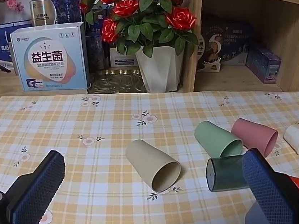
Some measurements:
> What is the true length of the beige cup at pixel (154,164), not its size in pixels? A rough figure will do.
Approximately 122 mm.
